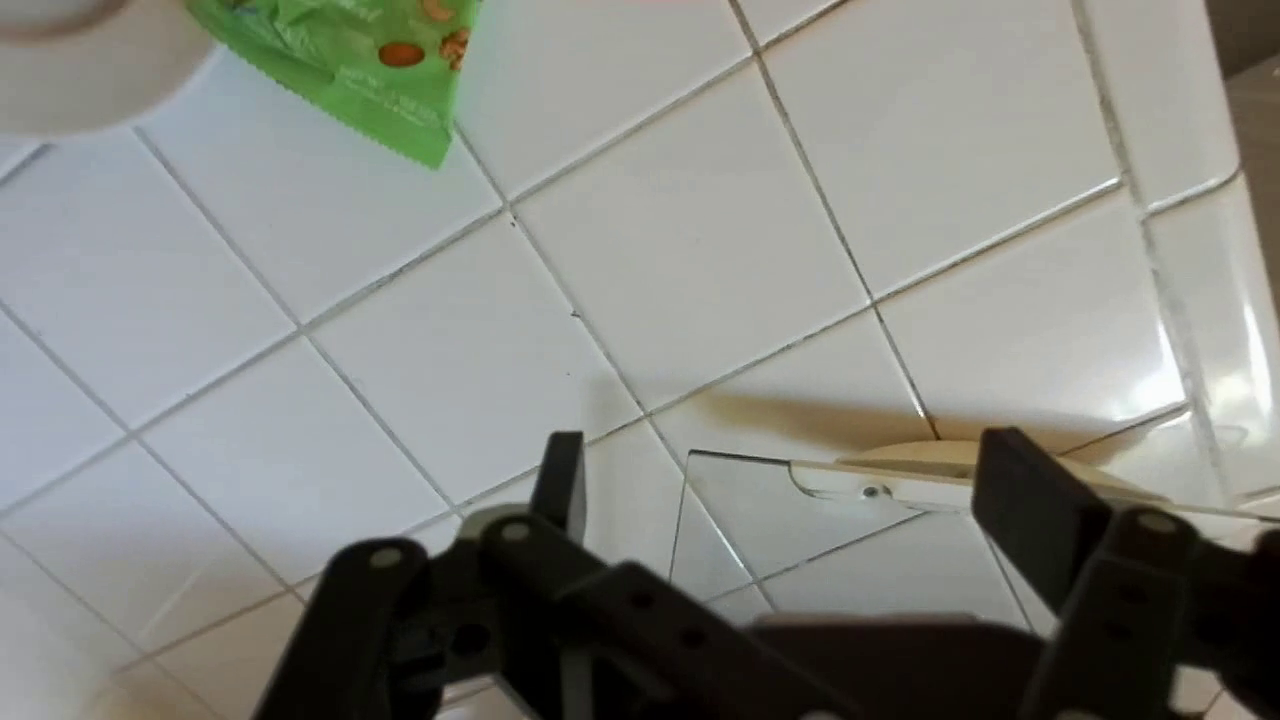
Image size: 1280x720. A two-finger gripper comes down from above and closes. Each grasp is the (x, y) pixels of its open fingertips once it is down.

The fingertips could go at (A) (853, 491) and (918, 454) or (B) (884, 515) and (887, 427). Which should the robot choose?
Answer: B

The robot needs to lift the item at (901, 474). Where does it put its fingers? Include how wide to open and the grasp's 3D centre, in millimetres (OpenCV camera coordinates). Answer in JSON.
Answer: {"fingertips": [[890, 411], [893, 528]], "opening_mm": 65, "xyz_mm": [113, 49, 336]}

